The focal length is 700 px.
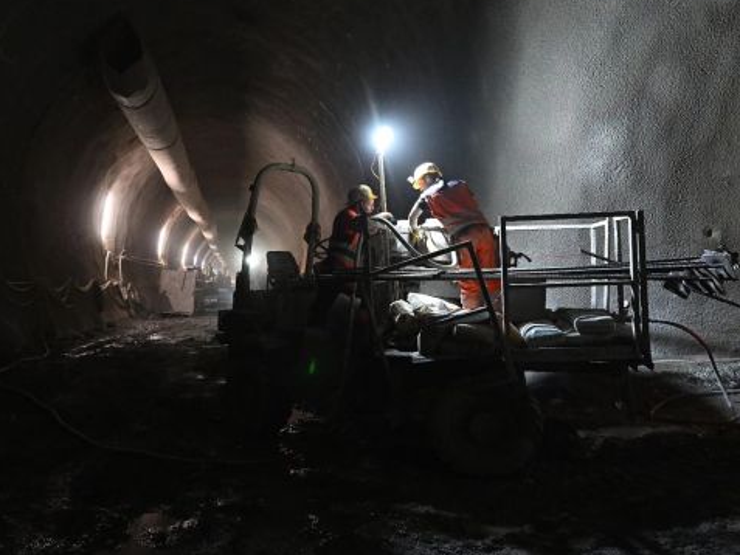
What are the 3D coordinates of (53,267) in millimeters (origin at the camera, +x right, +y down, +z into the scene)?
(-5419, -179, 11720)

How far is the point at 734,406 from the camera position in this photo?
5.91m

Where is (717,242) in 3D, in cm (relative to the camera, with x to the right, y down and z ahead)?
(317, -33, 646)

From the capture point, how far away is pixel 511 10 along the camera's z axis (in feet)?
23.4

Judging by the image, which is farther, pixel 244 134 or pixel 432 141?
pixel 244 134

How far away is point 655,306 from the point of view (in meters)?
6.67

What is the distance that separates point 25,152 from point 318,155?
19.3 ft

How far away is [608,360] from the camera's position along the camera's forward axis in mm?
3999

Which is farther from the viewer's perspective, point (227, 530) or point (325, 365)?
point (325, 365)

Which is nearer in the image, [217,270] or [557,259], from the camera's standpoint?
[557,259]

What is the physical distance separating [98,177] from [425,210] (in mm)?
9893

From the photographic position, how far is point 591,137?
6.68 meters

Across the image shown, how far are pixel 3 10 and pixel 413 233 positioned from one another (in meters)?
5.32

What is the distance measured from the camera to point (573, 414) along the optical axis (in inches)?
225

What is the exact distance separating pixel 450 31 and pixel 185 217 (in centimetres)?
1863

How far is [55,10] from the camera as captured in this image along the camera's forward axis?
8.25m

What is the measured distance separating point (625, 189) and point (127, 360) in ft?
22.3

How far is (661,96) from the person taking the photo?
6317mm

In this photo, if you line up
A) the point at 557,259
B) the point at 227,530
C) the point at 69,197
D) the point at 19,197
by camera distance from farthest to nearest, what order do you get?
the point at 69,197 → the point at 19,197 → the point at 557,259 → the point at 227,530

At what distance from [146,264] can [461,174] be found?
45.1 feet

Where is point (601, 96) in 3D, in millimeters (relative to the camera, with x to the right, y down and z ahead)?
(2174, -1710, 6569)

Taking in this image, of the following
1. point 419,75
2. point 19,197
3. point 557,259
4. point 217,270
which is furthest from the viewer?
point 217,270

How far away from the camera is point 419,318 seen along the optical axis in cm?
437
